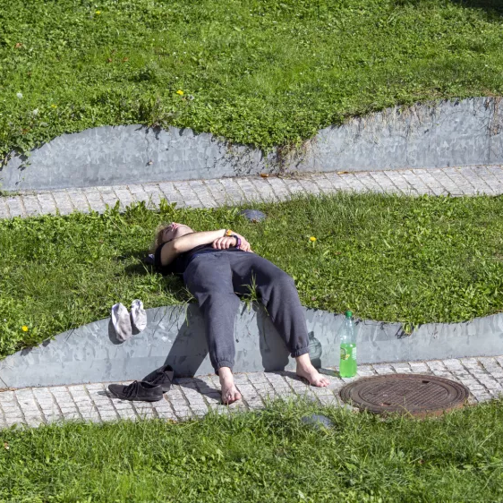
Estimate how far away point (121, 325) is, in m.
14.38
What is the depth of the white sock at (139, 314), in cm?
1443.0
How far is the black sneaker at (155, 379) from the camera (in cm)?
1418.0
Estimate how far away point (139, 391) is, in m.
13.92
